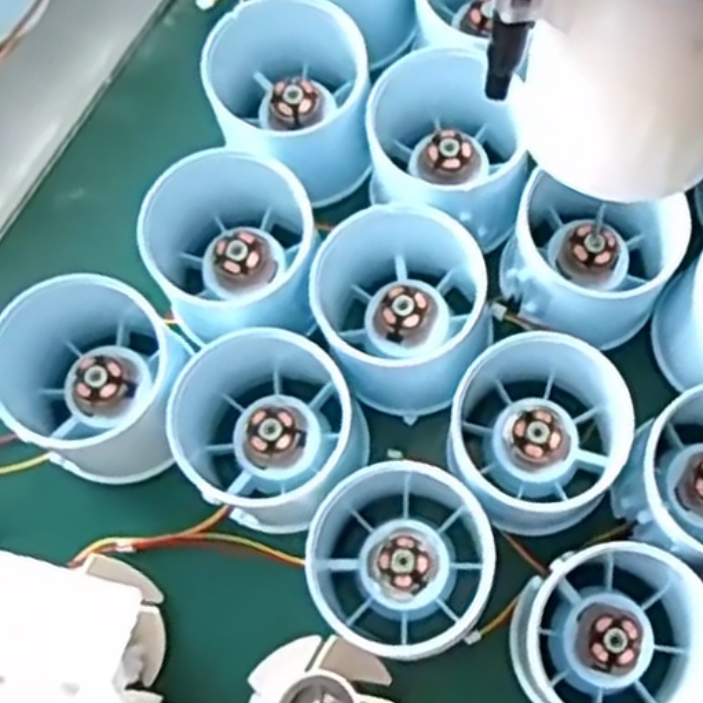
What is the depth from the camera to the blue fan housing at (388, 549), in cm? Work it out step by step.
Edge pixels: (399, 461), (399, 660)
Physical span across the view ~ 5.9 cm
Apparent span = 660 - 461 = 199 px
Focal length ~ 990 px
Depth = focal length * physical span / apparent span = 990 * 5.9 / 199 = 29.4 cm
